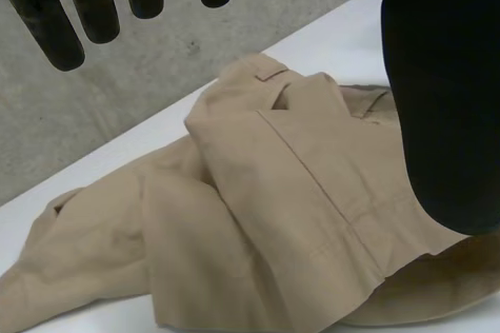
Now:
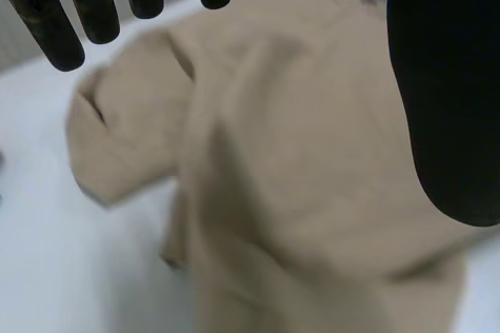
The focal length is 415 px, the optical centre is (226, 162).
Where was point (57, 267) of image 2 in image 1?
out of view
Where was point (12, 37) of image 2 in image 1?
out of view
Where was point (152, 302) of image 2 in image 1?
out of view
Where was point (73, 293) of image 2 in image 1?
out of view
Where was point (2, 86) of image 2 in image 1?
out of view
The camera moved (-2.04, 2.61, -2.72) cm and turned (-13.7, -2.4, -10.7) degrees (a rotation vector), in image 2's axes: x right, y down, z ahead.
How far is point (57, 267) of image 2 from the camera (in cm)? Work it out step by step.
Match in image 1: out of view, so can't triangulate
Estimated depth: about 29.0 cm
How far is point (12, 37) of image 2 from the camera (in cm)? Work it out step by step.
Match in image 1: out of view, so can't triangulate
Estimated depth: about 63.7 cm
